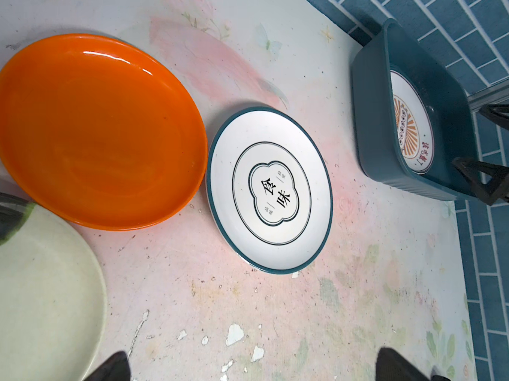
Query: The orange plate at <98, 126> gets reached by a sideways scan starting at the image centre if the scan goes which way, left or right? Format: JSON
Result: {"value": "left"}
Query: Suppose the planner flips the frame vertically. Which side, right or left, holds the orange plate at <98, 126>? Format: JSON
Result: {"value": "left"}
